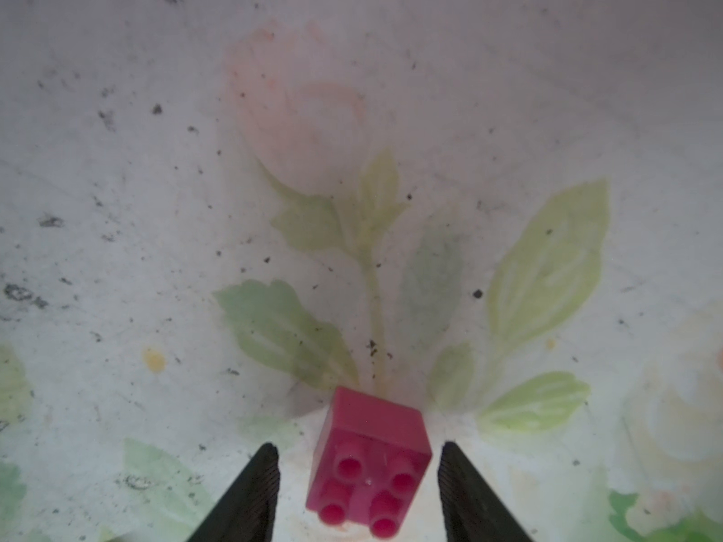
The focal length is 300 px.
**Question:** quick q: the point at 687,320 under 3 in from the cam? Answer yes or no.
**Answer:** No

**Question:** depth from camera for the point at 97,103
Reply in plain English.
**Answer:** It's about 3.3 in away.

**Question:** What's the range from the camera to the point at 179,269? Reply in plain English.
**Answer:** Somewhere near 3.7 in.

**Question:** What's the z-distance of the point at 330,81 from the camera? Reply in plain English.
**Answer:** Somewhere near 3.3 in.

